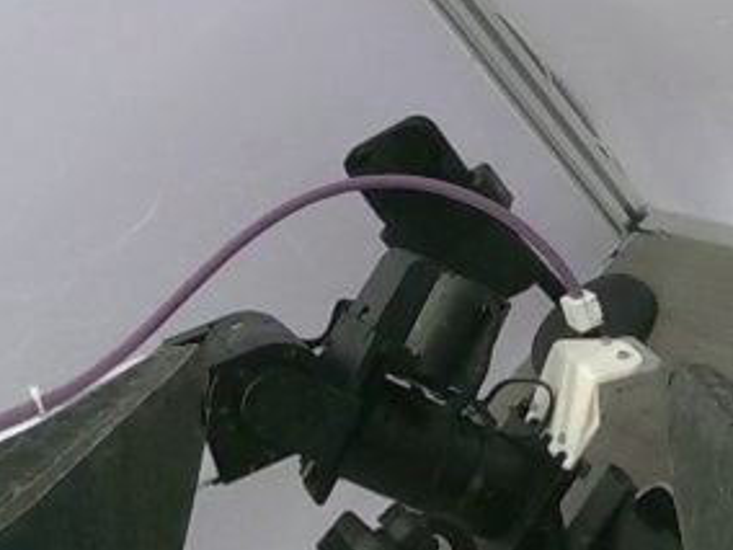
[INFO] pixel (437,409) depth from viewpoint: 19.2 inches
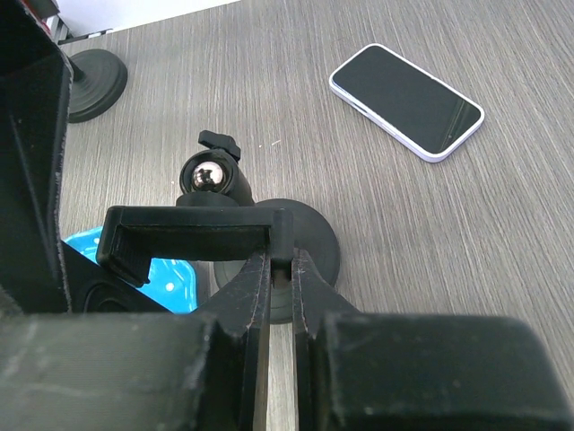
[INFO] pixel (164,30) depth from viewpoint: 19.0 inches
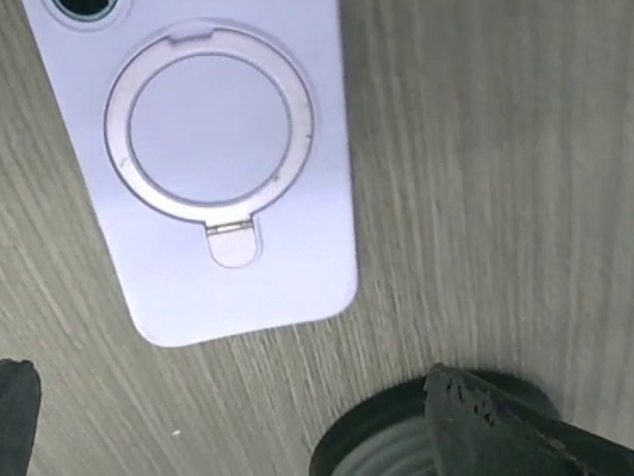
[INFO] pixel (583,206) depth from viewpoint: 9.2 inches
